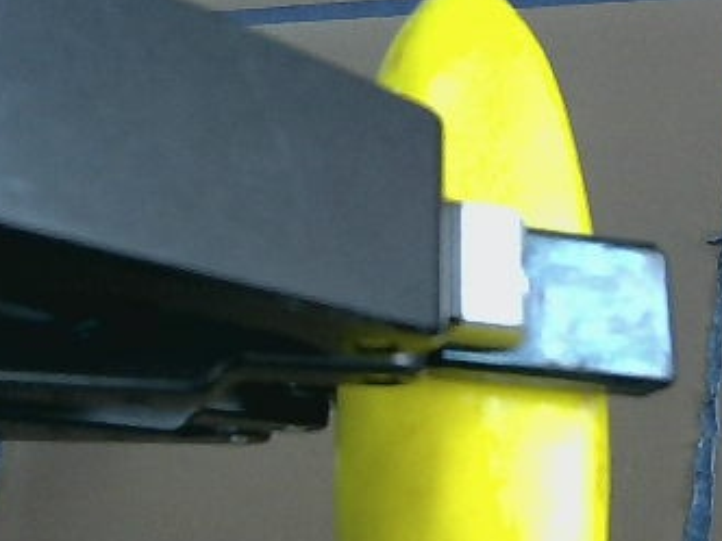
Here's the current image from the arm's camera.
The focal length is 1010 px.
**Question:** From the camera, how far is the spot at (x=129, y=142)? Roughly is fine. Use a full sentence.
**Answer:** Looking through the camera, the spot at (x=129, y=142) is about 9 centimeters away.

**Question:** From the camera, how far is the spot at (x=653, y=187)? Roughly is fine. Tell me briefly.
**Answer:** The depth of the spot at (x=653, y=187) is 42 centimeters.

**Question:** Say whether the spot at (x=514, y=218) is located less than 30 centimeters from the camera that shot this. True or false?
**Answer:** true

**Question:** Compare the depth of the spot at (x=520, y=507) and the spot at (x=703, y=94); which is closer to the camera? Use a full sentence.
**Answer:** Looking at the spot at (x=520, y=507) and the spot at (x=703, y=94), the camera sits closer to the spot at (x=520, y=507).

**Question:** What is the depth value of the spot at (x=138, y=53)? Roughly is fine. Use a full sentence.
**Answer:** Relative to the camera, the spot at (x=138, y=53) sits at a depth of 10 centimeters.

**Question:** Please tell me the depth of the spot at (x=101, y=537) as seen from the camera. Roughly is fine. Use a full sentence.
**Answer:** Measured from the camera, the spot at (x=101, y=537) is 54 centimeters away.

